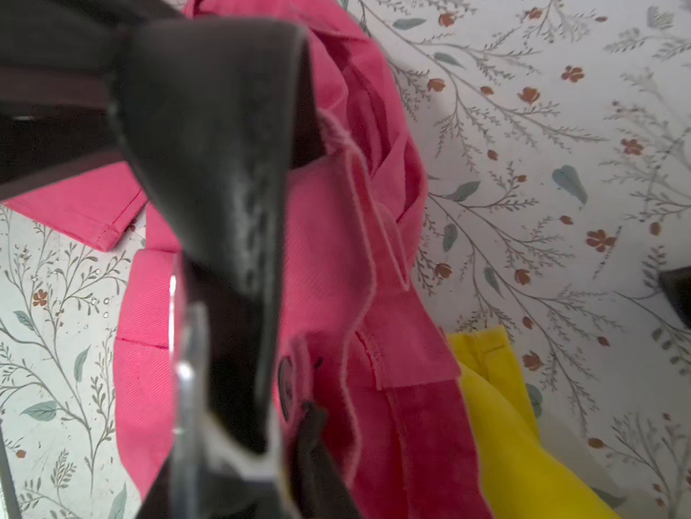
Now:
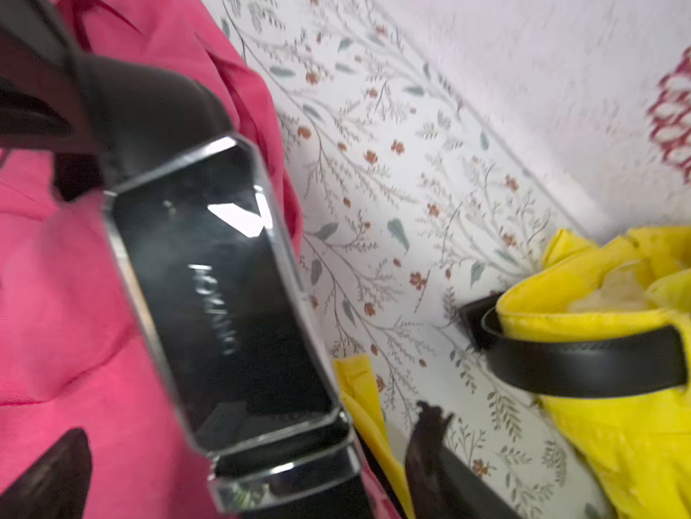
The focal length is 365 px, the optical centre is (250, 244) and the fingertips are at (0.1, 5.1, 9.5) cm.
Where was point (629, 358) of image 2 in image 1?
out of view
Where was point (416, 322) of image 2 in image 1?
[595, 291]
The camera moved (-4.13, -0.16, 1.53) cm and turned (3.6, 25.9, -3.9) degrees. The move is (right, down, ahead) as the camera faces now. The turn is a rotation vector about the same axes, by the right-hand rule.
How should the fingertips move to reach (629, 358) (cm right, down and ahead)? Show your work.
Match in image 1: out of view, so can't triangulate
Depth ≈ 22.3 cm
Right of the camera ≈ 23.2 cm
Down from the camera ≈ 6.5 cm
Offset = (right, down, depth) - fingertips = (23.2, 6.5, 22.3) - (0.1, 5.1, 9.5) = (23.1, 1.4, 12.8) cm
If I closed now, would that point be between the fingertips? no
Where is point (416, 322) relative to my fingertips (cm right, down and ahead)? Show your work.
Match in image 1: (595, 291)
Lens distortion: small
Without the rotation = (595, 291) rotated by (-3.6, -25.9, 3.9) degrees = (363, 314)
Disparity in x = 363 - 416 = -53 px
Pixels from centre = 363 - 250 = 113 px
Depth = (focal length * move right - pixels from centre * move ahead) / disparity = (365 * (-4.13) - 113 * 1.53) / (-53) = (-1507.45 - 172.89) / (-53) = -1680.34 / (-53) = 31.7 cm
Right of the camera ≈ 14.5 cm
Down from the camera ≈ 6.3 cm
Offset = (right, down, depth) - fingertips = (14.5, 6.3, 31.7) - (0.1, 5.1, 9.5) = (14.4, 1.2, 22.2) cm
If I closed now, would that point be between the fingertips? no
